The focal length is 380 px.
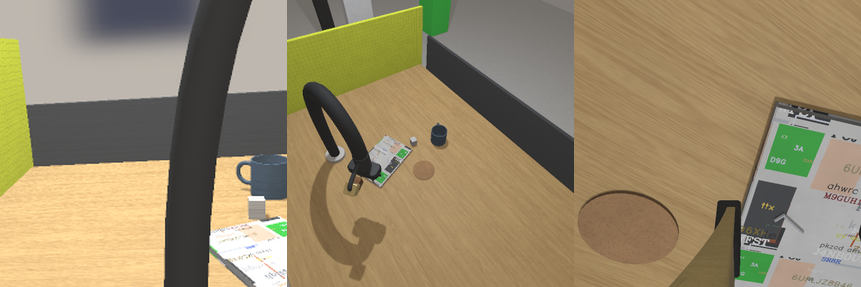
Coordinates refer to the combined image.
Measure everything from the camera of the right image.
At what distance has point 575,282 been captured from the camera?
0.467 m

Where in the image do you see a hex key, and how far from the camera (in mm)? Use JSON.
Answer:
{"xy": [790, 221], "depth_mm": 372}

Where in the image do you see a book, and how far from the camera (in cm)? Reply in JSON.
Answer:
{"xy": [827, 196], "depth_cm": 35.5}

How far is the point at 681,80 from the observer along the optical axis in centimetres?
31.6

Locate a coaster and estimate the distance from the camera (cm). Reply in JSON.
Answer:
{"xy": [628, 227], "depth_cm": 40.6}

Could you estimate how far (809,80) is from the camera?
12.05 inches

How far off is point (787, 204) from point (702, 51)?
0.548 feet

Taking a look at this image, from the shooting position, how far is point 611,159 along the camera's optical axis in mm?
365

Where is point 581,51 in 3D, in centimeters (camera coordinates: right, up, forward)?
(-10.6, 7.2, 31.0)

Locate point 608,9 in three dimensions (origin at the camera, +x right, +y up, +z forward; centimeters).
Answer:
(-8.0, 10.0, 29.0)

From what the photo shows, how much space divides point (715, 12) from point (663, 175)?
164mm

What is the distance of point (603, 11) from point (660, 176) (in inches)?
6.15

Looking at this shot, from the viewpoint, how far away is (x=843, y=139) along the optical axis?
320mm

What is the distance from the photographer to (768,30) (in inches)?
11.30

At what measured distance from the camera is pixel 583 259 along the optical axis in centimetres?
44.4

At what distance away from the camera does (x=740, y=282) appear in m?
0.432
